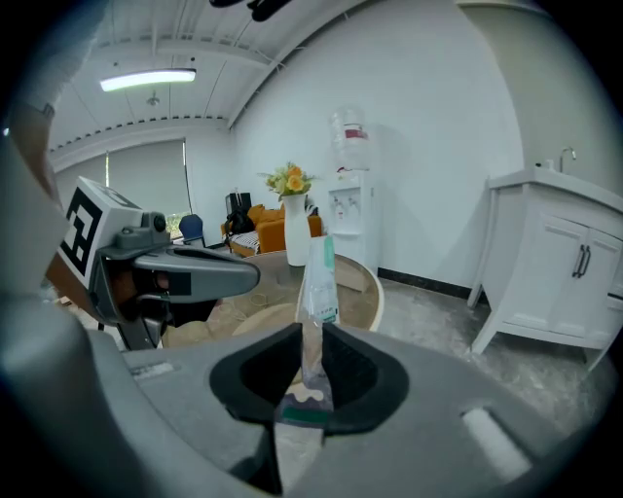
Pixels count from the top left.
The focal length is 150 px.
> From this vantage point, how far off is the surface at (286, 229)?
49.7 cm
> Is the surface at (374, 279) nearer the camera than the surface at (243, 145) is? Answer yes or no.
Yes
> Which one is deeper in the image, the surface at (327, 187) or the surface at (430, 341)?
The surface at (327, 187)
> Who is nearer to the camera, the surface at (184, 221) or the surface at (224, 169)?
The surface at (184, 221)
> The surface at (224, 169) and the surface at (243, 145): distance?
74.6 cm
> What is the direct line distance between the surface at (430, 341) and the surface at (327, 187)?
113.5 cm
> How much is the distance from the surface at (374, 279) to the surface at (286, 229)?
32.2 cm
